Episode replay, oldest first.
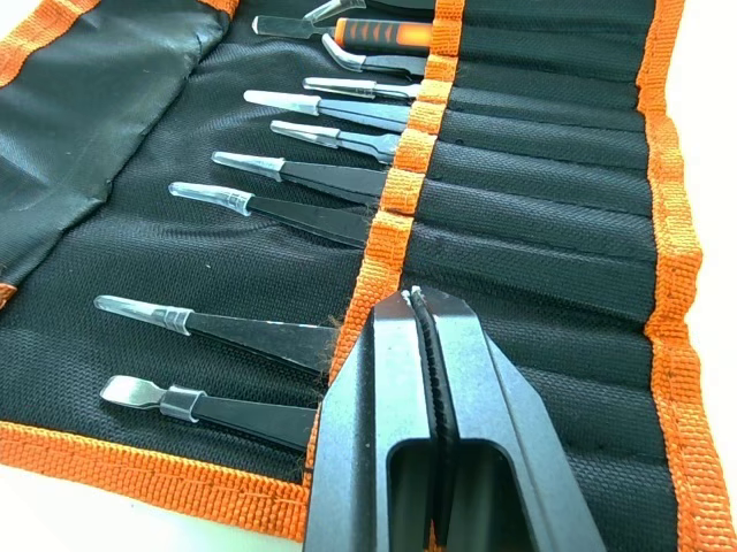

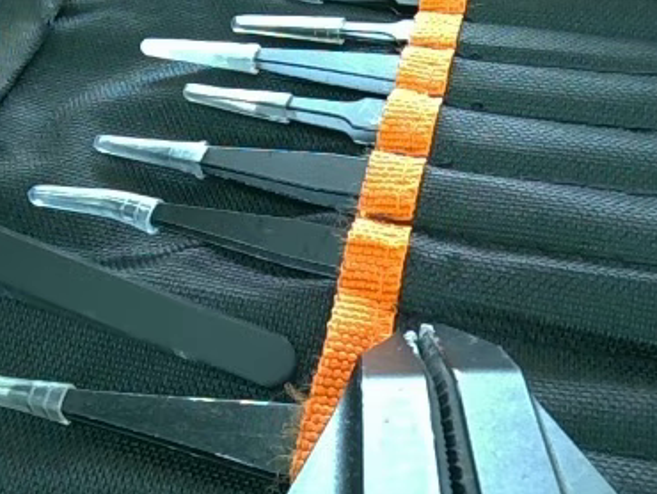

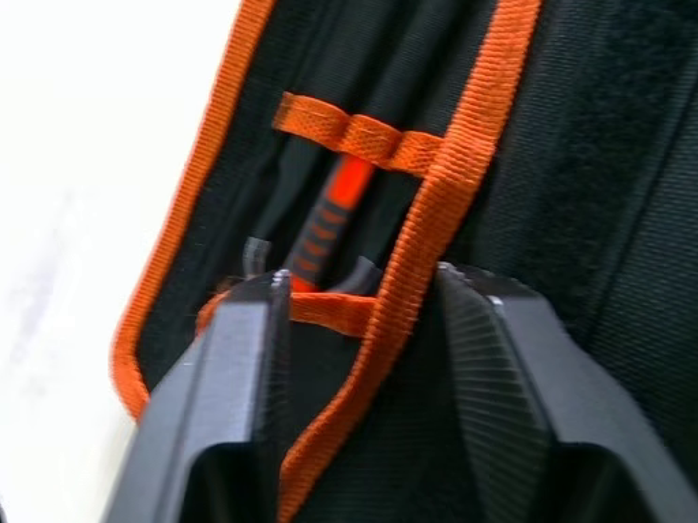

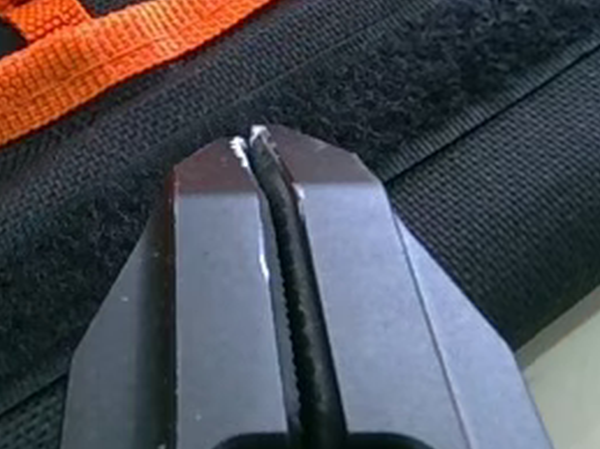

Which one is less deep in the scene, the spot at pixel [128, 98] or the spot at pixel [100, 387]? the spot at pixel [100, 387]
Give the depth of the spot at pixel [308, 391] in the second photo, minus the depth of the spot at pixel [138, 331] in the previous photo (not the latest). -4.3 centimetres
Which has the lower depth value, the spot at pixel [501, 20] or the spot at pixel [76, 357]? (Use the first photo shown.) the spot at pixel [76, 357]
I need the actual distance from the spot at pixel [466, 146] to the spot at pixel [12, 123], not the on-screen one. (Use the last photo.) 5.8 centimetres
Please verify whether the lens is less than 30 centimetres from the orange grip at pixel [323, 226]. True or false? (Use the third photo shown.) true
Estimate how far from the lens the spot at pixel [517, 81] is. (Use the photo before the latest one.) 10.0 centimetres
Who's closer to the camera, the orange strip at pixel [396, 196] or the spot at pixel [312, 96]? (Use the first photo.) the orange strip at pixel [396, 196]
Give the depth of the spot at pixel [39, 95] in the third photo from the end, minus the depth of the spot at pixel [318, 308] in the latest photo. 9.0 centimetres
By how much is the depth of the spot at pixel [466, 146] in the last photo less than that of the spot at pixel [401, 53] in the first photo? 4.0 centimetres
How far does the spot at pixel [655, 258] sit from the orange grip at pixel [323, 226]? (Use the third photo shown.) 6.7 centimetres
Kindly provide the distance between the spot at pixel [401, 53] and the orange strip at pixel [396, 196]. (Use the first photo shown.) 6.2 centimetres
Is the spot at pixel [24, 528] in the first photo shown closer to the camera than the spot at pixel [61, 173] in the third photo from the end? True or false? true
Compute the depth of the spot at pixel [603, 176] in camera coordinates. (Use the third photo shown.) 9.0 centimetres
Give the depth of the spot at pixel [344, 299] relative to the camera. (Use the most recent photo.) 6.8 centimetres
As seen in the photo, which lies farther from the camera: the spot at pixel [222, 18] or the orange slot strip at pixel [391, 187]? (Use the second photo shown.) the spot at pixel [222, 18]
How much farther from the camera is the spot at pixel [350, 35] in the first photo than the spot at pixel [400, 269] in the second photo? 3.5 centimetres
